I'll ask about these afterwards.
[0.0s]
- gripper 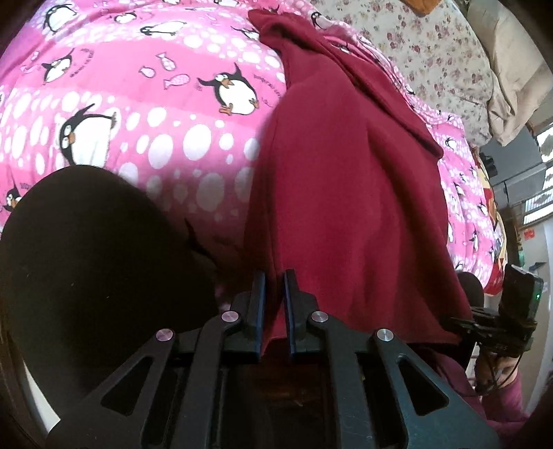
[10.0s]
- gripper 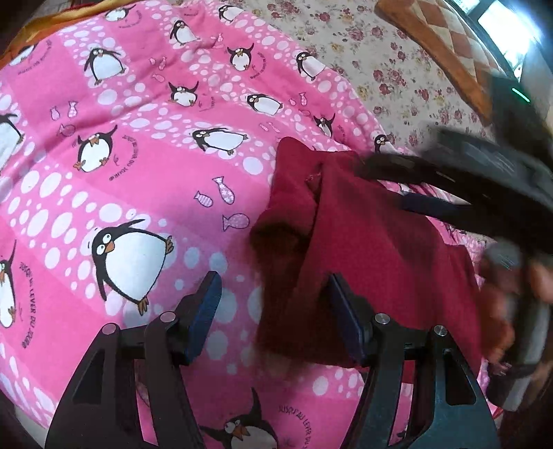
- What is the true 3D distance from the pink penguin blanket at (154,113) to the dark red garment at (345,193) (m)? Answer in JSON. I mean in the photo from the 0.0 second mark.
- {"result_m": 0.142}
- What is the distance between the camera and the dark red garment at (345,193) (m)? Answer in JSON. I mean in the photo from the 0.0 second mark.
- {"result_m": 0.144}
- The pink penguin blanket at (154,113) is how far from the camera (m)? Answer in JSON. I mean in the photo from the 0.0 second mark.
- {"result_m": 0.108}
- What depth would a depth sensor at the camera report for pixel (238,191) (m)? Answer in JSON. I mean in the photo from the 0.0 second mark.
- {"result_m": 0.137}
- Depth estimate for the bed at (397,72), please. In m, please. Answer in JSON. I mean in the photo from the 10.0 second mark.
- {"result_m": 0.274}
